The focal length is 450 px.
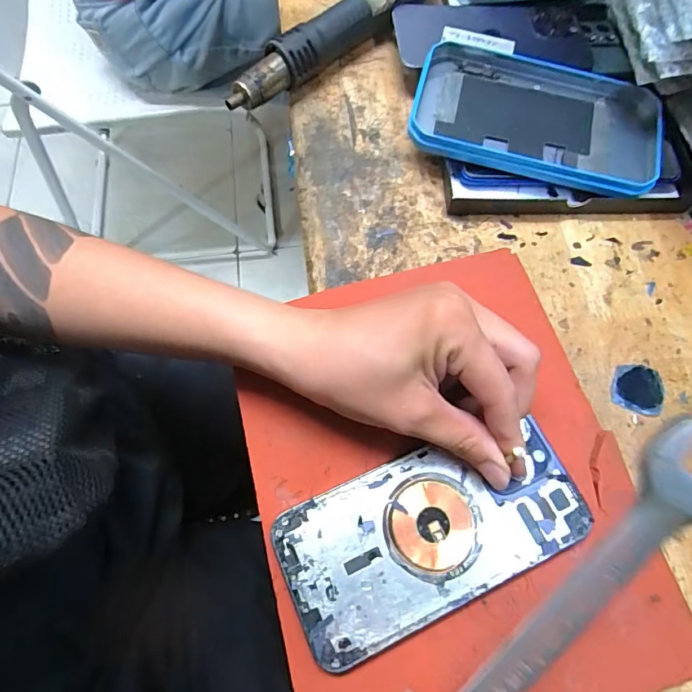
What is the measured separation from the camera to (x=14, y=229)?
0.267 metres

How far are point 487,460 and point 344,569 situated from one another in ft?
0.297

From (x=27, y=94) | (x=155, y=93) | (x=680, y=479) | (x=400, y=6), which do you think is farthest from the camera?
(x=155, y=93)

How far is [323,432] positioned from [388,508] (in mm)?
56

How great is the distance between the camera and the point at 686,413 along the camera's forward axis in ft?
0.899

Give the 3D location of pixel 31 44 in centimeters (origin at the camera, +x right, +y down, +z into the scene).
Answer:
(-72.4, -69.5, 103.8)

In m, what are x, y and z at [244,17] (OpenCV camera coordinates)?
(-0.157, -0.511, 0.700)

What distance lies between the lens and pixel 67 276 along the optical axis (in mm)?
256

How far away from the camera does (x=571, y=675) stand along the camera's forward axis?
0.718 feet

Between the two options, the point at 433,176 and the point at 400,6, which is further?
the point at 400,6

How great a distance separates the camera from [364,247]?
31.5cm

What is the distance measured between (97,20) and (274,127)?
0.662 m

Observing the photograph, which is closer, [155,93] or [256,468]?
[256,468]

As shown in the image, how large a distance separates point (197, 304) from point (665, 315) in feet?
0.971

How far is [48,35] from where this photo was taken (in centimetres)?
99.3

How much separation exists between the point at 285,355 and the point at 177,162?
4.218 feet

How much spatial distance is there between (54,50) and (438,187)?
1.139 metres

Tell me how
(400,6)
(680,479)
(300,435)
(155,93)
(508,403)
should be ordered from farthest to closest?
(155,93) > (400,6) > (300,435) > (508,403) > (680,479)

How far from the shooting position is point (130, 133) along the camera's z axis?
1.287 metres

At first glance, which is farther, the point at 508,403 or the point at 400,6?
the point at 400,6

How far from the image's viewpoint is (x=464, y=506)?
0.239 meters

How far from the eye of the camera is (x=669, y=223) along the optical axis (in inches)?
12.74

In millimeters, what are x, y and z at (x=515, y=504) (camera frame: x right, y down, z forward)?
(90, 84, 239)
